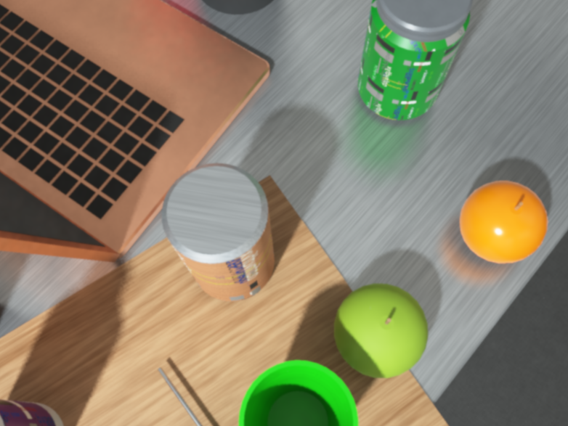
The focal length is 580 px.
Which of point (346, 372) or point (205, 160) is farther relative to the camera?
point (205, 160)

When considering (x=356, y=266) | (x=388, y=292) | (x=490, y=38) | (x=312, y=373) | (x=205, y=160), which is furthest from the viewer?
(x=490, y=38)

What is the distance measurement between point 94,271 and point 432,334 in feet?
0.898

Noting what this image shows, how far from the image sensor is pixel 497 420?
3.363ft

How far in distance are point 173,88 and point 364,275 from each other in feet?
0.767

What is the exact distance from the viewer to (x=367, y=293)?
1.335 feet

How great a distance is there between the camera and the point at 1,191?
1.379 ft

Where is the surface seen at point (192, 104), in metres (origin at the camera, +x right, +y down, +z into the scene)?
(-0.080, -0.095, 0.511)

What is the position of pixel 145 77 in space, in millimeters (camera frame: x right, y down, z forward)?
(-124, -121, 521)

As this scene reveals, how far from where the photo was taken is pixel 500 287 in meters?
0.462

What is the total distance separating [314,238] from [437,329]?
0.120 meters

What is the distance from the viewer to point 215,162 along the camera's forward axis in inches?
19.86

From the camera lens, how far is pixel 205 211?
1.168 feet

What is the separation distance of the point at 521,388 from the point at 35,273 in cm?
88.8

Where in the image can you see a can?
(221,230)

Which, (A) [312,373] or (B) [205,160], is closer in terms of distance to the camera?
(A) [312,373]

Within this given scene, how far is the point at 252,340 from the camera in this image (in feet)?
1.474

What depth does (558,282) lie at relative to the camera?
110.8 cm
